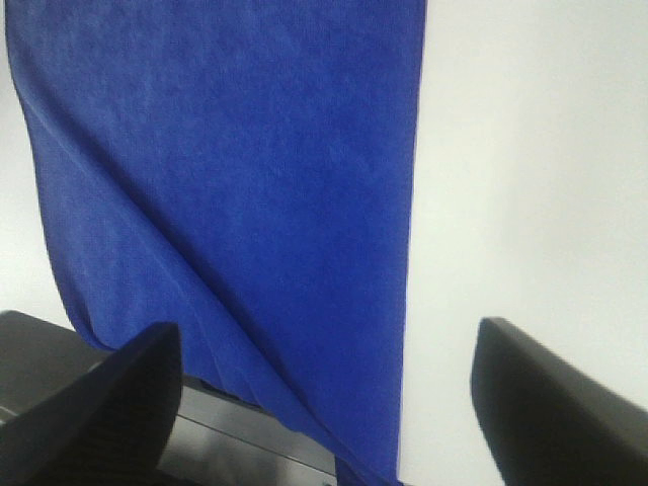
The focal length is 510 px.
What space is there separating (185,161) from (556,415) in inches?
12.52

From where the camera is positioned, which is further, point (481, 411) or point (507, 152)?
point (507, 152)

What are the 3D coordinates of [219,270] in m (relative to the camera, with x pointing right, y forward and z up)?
(-0.076, 0.366, -0.033)

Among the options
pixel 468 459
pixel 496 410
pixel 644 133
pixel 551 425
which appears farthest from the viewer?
pixel 468 459

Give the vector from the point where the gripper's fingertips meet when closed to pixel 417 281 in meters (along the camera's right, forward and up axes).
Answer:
(0.058, 0.195, -0.004)

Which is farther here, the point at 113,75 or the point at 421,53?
the point at 113,75

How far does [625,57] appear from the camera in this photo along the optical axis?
0.843 ft

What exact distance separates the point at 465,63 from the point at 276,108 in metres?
0.119

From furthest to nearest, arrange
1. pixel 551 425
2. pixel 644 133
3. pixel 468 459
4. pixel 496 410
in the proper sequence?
pixel 468 459 → pixel 644 133 → pixel 496 410 → pixel 551 425

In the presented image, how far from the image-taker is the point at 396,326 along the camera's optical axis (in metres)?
0.324

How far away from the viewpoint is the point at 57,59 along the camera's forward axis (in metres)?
0.386

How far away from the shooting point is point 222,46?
33.5 cm

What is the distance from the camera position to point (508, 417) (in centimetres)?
10.2

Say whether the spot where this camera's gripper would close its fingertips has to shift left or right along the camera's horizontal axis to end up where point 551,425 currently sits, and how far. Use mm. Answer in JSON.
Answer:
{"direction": "right", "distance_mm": 38}

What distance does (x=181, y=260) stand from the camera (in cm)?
37.0

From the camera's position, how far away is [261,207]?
345 millimetres

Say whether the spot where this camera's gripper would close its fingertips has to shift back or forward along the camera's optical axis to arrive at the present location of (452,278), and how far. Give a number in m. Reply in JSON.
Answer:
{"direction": "forward", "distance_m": 0.187}

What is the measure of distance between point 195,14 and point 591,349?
31.8 cm

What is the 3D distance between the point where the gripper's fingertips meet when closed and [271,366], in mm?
254

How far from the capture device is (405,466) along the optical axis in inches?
13.40

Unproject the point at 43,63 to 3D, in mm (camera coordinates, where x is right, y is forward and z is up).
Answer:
(-215, 391, 124)

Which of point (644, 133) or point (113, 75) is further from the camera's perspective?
point (113, 75)

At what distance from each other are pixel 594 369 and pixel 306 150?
0.211 metres

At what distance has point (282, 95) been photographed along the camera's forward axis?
1.067 ft

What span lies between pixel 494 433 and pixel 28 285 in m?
0.442

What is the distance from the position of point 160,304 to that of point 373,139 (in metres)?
0.202

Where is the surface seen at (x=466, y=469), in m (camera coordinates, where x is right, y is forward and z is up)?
(0.090, 0.324, -0.154)
